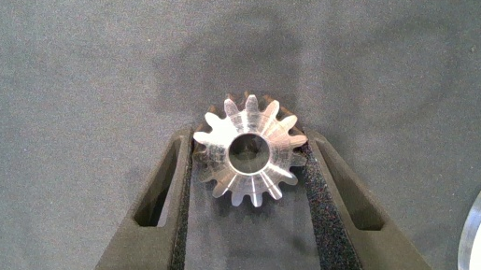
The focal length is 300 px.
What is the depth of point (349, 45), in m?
0.126
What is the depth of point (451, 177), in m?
0.141
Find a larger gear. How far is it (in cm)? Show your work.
Position in the image: (250, 157)
Edge pixels: (203, 159), (304, 143)
Size in pixels = √((304 - 203)² + (159 - 143)²) = 102 px
Real size ≈ 3.9 cm
Distance = focal length × real size / size in pixels = 300 × 3.9 / 102 = 11.5 cm
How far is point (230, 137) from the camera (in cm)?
11.7
